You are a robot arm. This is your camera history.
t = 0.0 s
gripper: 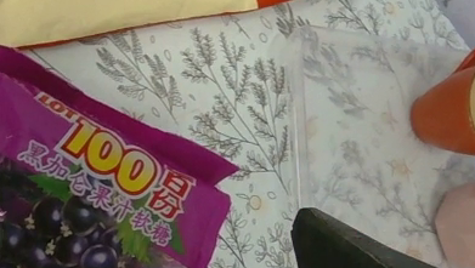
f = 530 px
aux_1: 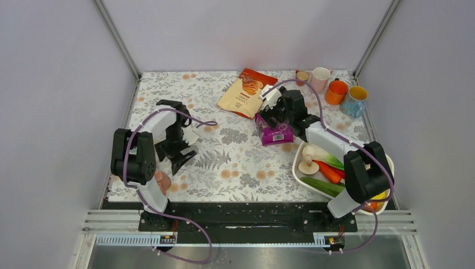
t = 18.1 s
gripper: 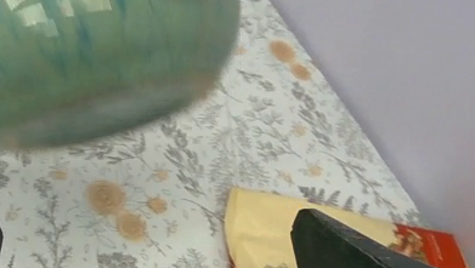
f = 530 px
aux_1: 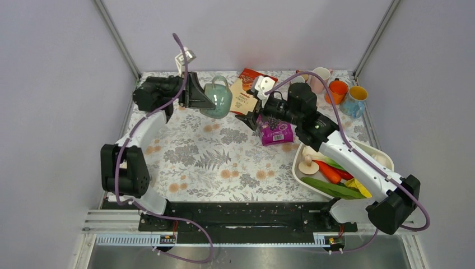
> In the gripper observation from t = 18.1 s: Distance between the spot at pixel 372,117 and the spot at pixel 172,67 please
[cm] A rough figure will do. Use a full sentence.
The distance separating the spot at pixel 372,117 and the spot at pixel 172,67 is roughly 61 cm.
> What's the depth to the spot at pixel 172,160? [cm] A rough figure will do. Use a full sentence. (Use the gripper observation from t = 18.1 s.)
The distance between the lens and the spot at pixel 172,160 is 58 cm.
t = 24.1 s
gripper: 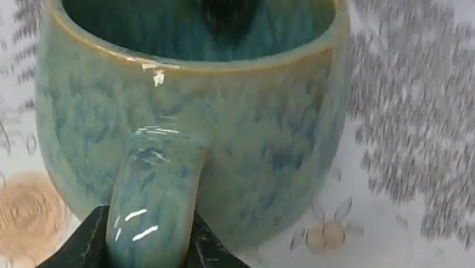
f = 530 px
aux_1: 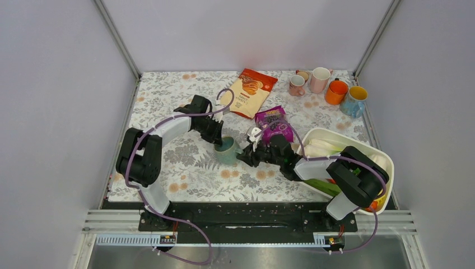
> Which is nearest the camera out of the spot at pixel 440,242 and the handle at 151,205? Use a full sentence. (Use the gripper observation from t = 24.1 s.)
Out of the spot at pixel 440,242 and the handle at 151,205, closest to the camera is the handle at 151,205.
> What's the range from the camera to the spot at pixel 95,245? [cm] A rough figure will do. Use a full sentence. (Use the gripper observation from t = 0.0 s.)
The distance from the camera to the spot at pixel 95,245 is 20 cm.
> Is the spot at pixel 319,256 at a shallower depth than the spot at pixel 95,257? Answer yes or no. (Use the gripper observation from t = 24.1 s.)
No.
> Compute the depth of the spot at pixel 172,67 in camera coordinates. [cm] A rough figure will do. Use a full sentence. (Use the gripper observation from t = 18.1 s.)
The photo places the spot at pixel 172,67 at a depth of 14 cm.
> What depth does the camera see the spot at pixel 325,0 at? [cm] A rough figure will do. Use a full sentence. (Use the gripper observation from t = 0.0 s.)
The photo places the spot at pixel 325,0 at a depth of 40 cm.
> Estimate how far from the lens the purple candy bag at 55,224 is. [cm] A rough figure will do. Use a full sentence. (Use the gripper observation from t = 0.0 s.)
Seen from the camera, the purple candy bag at 55,224 lies at a depth of 19 cm.
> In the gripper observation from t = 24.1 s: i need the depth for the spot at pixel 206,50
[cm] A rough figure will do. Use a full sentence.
The z-distance from the camera to the spot at pixel 206,50 is 20 cm.
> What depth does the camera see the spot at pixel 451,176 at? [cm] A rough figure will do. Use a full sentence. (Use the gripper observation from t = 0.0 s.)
The z-distance from the camera to the spot at pixel 451,176 is 44 cm.
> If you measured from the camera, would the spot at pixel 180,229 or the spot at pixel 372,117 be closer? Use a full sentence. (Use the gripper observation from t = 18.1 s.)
Of the spot at pixel 180,229 and the spot at pixel 372,117, the one in front from the camera's view is the spot at pixel 180,229.
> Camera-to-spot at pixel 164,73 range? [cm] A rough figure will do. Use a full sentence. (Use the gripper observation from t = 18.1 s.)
The estimated depth of the spot at pixel 164,73 from the camera is 14 cm.
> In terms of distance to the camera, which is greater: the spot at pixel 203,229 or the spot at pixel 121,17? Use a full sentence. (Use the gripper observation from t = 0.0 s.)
Measured from the camera, the farther of the spot at pixel 203,229 and the spot at pixel 121,17 is the spot at pixel 121,17.
